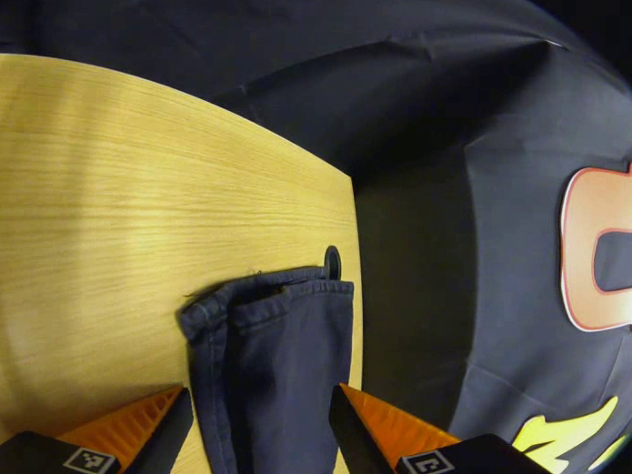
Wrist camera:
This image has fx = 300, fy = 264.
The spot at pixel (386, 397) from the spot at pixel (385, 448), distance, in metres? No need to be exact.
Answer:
Approximately 0.44 m.
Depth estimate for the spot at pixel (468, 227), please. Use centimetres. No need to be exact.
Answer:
38 cm, roughly.
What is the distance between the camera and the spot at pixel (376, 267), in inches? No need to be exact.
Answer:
It's roughly 18 in from the lens.
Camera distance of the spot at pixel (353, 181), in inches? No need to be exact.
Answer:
Estimated at 19 in.
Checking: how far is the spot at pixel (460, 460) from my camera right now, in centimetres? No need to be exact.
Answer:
That's 6 cm.
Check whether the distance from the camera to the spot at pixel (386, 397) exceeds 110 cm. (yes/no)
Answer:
No.
